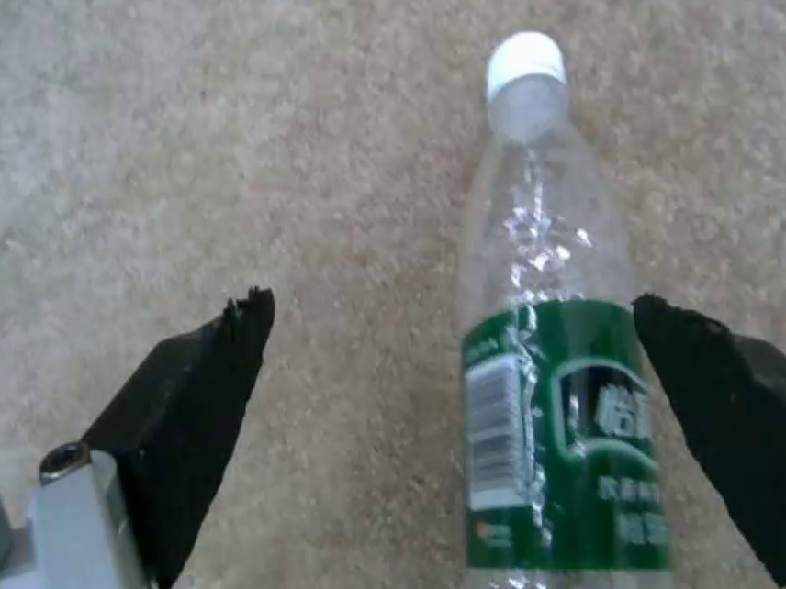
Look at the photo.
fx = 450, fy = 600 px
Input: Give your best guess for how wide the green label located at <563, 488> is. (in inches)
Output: 1.9 in
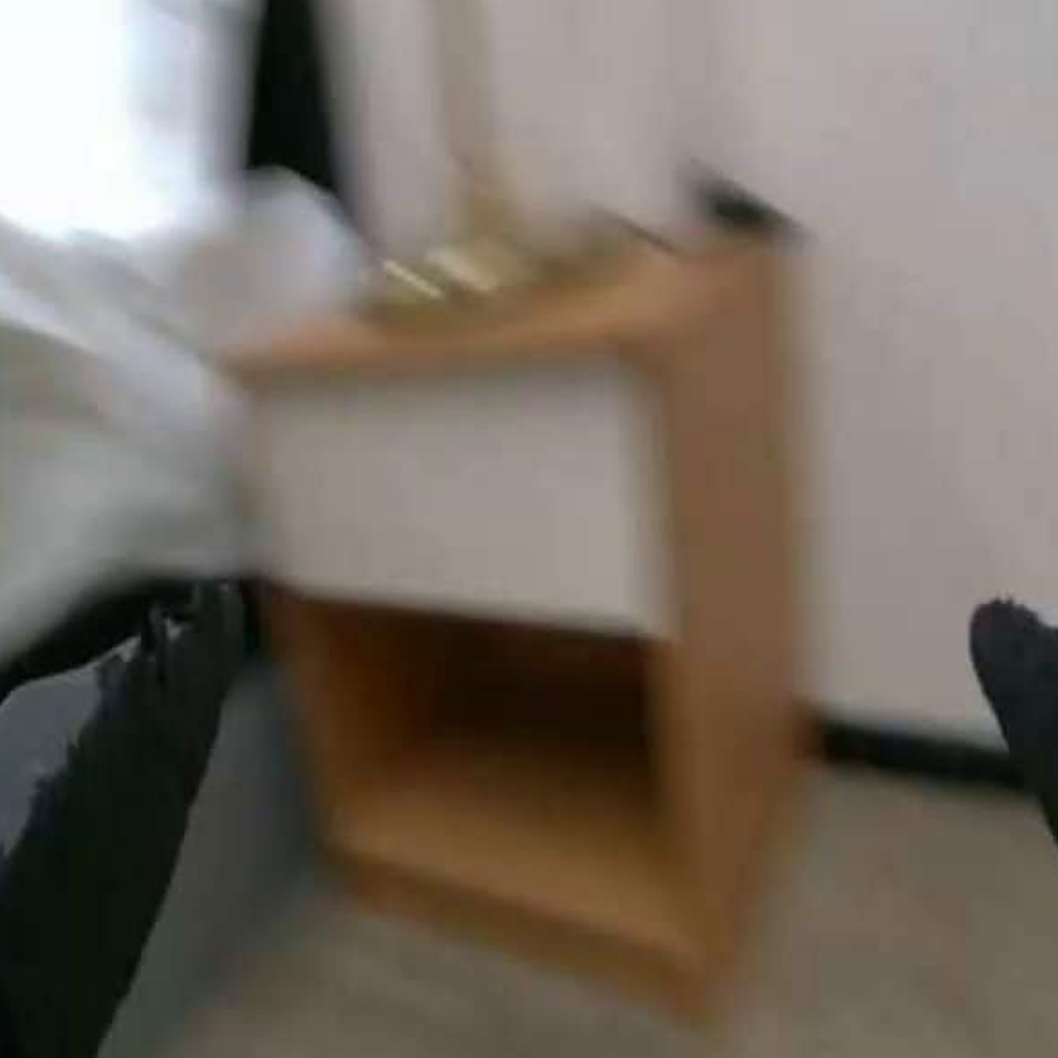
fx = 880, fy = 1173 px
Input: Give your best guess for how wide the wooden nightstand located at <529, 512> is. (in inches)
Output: 18.5 in
